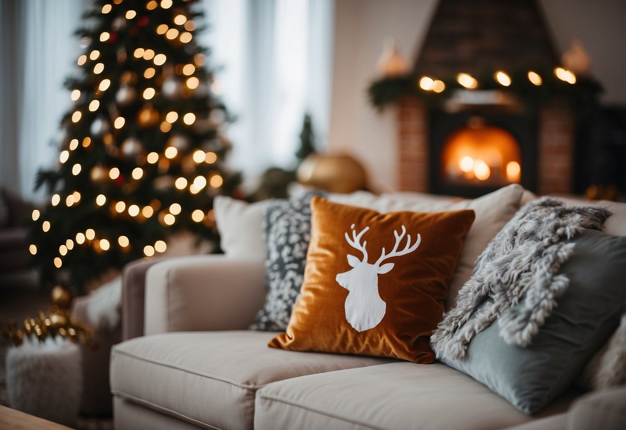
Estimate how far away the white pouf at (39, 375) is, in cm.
196.0
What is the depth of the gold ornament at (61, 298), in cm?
271.3
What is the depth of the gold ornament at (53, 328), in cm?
200.0
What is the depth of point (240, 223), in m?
2.15
